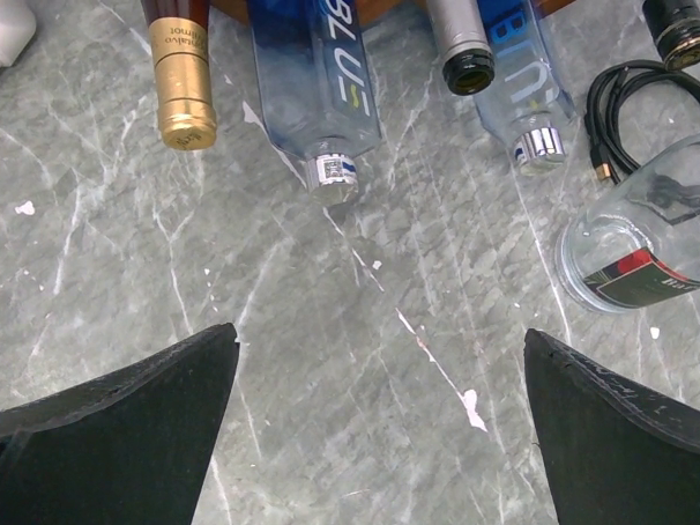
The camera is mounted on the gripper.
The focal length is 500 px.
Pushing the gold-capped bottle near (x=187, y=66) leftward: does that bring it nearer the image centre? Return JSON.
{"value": "no"}
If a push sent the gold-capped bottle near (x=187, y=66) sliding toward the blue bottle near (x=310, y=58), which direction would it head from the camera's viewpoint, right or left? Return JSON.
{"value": "right"}
